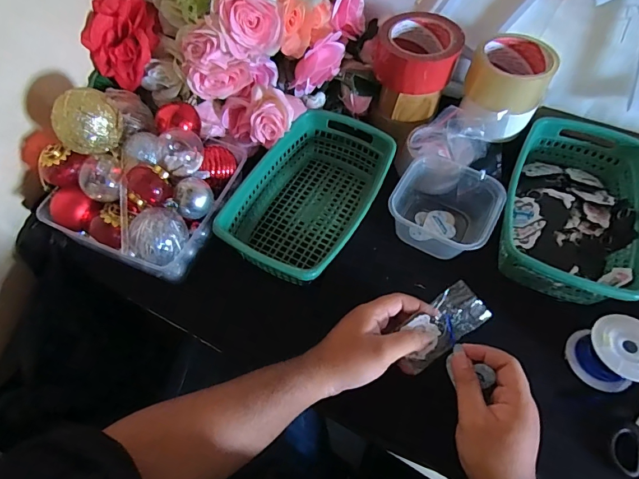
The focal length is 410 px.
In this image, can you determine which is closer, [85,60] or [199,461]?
[199,461]

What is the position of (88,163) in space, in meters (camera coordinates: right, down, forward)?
(-0.272, -0.090, 0.456)

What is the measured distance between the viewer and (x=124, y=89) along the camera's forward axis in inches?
21.19

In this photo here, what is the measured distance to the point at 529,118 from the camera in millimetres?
565

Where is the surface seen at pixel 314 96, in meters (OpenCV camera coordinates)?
(-0.009, -0.212, 0.609)

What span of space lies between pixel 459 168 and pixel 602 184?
20.6 cm

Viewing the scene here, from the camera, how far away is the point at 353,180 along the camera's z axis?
593mm

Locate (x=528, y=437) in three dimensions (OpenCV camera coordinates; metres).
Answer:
(0.177, 0.170, 0.361)

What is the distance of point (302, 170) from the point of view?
601mm

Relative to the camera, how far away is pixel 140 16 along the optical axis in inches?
19.71

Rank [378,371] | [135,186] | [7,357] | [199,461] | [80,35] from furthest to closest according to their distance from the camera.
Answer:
[7,357]
[80,35]
[135,186]
[378,371]
[199,461]

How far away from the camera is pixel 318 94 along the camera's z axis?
611 millimetres

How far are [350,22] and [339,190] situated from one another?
8.99 inches

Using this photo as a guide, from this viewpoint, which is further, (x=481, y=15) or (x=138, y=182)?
(x=481, y=15)

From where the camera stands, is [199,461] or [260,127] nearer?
[199,461]

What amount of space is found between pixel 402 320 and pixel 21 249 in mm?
517

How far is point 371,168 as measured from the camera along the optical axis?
592mm

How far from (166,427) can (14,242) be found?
15.11 inches

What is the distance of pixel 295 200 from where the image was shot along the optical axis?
56.7 centimetres

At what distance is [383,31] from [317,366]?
0.434m

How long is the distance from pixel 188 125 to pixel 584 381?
1.766ft

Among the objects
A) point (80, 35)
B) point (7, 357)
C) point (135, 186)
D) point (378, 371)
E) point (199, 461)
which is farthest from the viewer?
point (7, 357)

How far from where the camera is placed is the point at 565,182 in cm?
57.1
